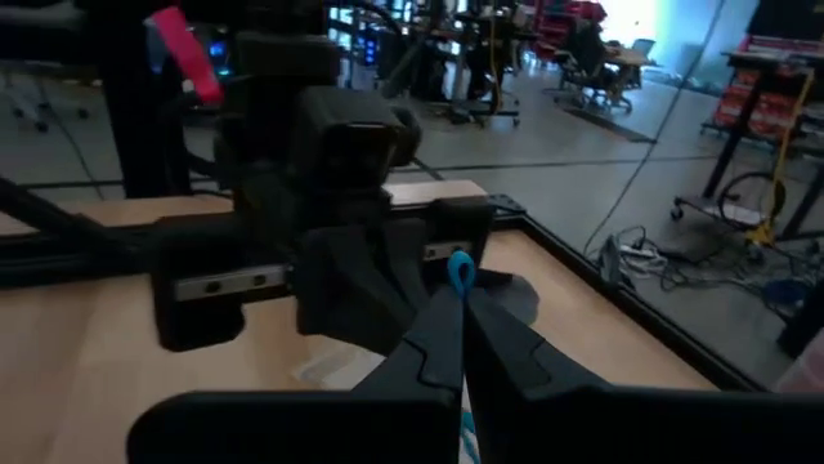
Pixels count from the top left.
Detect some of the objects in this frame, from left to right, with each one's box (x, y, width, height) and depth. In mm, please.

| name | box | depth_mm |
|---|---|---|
| wooden desk | [0, 182, 713, 282] | 323 |
| office chair | [0, 0, 86, 133] | 630 |
| pink tape strip | [152, 6, 71, 97] | 225 |
| office chair | [561, 23, 56, 85] | 5183 |
| wooden desk | [605, 46, 48, 21] | 5017 |
| black metal cart | [671, 53, 153, 188] | 2489 |

